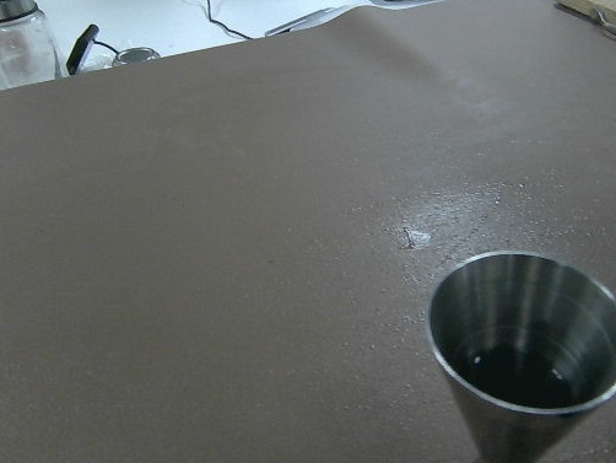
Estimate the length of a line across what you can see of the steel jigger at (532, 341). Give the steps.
Real span ≈ 4.6 cm
Opposite edges: (504, 253), (563, 437)
Apparent span = sqrt((563 - 504)^2 + (437 - 253)^2) = 193 px
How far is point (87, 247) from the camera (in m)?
0.332
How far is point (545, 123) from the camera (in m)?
0.434
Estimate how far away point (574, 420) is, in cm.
12.4
